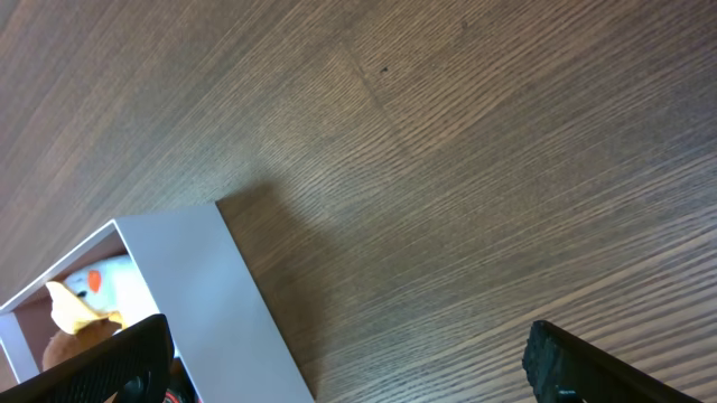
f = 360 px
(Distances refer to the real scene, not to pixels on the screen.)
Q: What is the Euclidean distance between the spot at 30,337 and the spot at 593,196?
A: Estimated: 45 centimeters.
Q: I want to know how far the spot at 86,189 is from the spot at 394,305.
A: 34 centimeters or so.
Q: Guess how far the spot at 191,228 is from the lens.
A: It's about 28 centimeters away.
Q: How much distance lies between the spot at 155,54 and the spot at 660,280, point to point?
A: Close to 41 centimeters.
